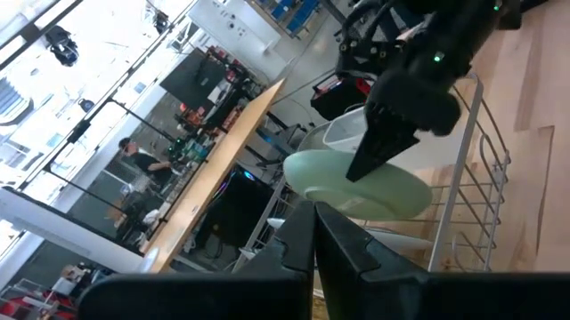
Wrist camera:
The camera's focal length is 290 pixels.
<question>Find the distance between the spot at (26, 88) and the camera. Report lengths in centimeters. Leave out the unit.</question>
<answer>339.6</answer>
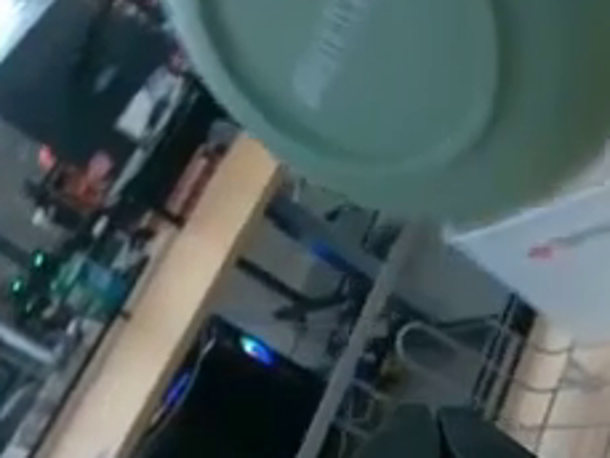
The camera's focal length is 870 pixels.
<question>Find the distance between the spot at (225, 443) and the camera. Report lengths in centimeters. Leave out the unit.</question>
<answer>247.6</answer>
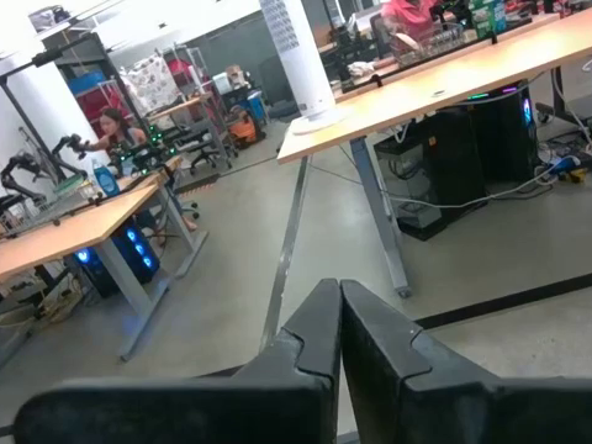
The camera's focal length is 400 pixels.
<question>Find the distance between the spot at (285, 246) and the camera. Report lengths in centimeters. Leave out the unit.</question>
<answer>268.4</answer>
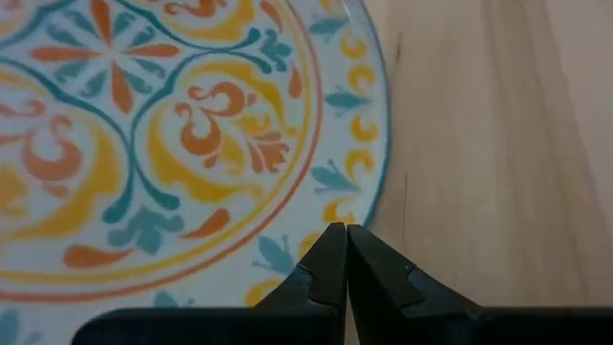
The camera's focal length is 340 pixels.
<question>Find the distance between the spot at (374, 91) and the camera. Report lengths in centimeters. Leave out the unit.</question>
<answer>14.1</answer>
